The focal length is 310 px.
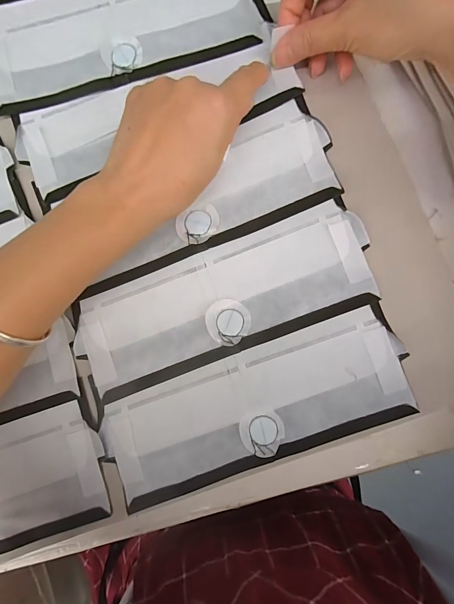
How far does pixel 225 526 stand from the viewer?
0.265 meters

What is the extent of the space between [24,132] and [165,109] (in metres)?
0.151

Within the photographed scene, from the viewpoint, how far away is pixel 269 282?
0.815 ft

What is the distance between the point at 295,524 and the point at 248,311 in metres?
0.186

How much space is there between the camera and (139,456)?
0.782 ft

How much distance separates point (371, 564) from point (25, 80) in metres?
0.469

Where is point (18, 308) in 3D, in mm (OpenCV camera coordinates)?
(-120, 4, 177)

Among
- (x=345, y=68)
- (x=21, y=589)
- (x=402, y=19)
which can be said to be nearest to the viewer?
(x=402, y=19)

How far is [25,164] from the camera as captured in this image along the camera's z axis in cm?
25.8

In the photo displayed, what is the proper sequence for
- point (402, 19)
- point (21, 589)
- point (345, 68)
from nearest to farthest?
point (402, 19) → point (345, 68) → point (21, 589)

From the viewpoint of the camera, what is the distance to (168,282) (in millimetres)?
253

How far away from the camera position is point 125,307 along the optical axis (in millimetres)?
252

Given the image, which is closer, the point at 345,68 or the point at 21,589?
the point at 345,68

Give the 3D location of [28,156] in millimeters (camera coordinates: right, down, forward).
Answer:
(-166, -123, 257)

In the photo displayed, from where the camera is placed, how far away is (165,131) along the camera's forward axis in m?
0.193

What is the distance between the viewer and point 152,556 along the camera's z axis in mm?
256

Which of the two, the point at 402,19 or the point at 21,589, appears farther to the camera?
the point at 21,589

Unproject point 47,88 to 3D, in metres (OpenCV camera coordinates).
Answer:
(-0.154, -0.183, 0.261)

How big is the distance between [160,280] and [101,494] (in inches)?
6.79

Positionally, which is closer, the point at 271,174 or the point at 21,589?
the point at 271,174

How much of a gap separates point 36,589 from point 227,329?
0.461 meters

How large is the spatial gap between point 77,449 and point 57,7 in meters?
0.373

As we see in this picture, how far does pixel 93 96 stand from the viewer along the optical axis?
0.261 metres
